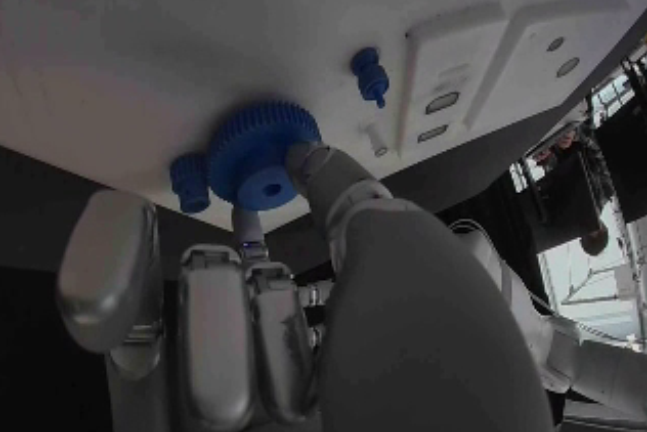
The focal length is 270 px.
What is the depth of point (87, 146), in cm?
8.7
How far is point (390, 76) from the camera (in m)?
0.130
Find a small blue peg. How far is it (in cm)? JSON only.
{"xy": [369, 72], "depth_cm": 10.9}
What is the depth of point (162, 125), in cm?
10.1
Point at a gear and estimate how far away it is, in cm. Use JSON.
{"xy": [261, 156], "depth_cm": 12.5}
